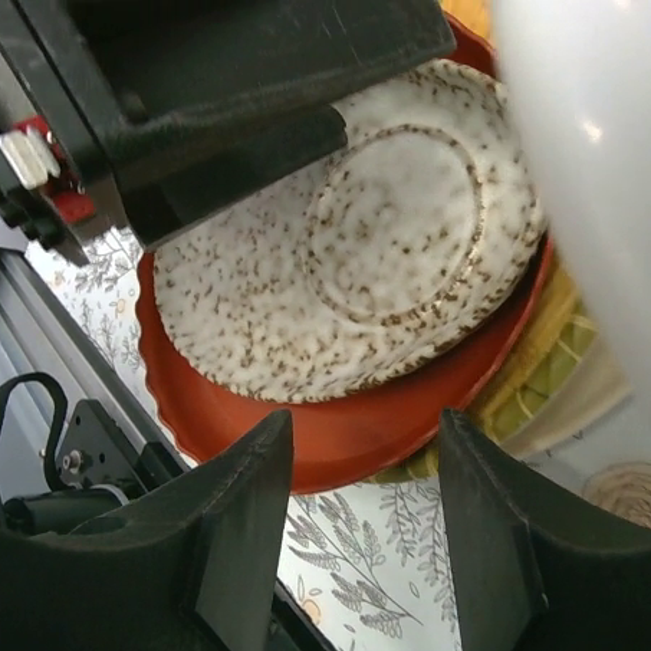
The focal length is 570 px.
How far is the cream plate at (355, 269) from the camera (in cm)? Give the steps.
True size ≈ 13.1 cm
Edges: (209, 377), (512, 128)
Size in the image = √((512 − 209)² + (377 − 128)²) = 392 px
Depth = focal length × true size / size in the image = 570 × 13.1 / 392 = 19.0 cm
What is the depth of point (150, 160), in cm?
8.8
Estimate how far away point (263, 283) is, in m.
0.209
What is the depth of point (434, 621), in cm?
19.9
